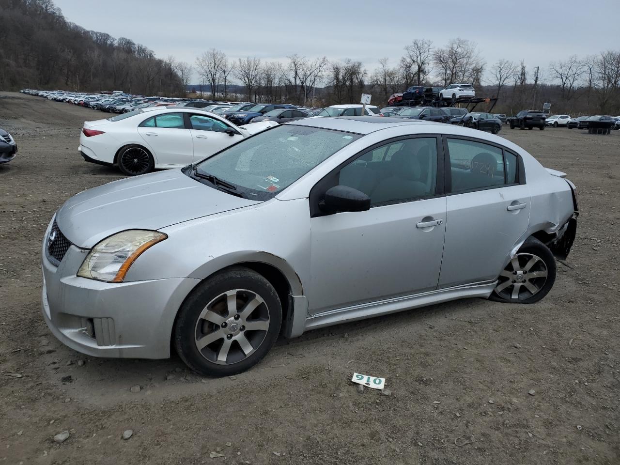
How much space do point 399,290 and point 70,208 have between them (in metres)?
2.43

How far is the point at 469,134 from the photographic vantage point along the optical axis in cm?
420

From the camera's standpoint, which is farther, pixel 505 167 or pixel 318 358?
pixel 505 167

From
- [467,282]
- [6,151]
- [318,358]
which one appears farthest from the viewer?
[6,151]

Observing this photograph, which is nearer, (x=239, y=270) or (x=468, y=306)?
(x=239, y=270)

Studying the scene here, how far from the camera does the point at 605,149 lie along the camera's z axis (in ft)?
76.7

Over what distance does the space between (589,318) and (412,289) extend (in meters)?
1.77

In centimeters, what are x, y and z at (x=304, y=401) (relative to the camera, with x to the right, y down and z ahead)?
(-3, 100, 298)

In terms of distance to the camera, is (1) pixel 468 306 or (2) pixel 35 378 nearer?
(2) pixel 35 378

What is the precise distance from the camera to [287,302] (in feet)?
10.9

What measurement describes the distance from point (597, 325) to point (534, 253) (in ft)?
2.54

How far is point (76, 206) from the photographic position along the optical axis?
3.48 meters

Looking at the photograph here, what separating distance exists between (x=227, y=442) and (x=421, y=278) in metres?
1.92

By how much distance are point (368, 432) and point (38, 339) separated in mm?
2398

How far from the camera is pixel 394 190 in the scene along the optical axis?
12.1ft

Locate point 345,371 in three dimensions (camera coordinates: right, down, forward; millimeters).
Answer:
(232, 921, 3318)

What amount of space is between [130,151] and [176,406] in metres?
8.47

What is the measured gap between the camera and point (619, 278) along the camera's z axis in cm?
539

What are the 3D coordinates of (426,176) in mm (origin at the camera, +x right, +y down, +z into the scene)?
(890, -428, 3836)

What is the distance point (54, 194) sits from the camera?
8359 mm

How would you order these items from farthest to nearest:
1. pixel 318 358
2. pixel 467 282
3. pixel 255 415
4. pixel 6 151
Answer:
pixel 6 151 → pixel 467 282 → pixel 318 358 → pixel 255 415

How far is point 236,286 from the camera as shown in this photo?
9.86ft

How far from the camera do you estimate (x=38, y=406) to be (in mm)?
2811
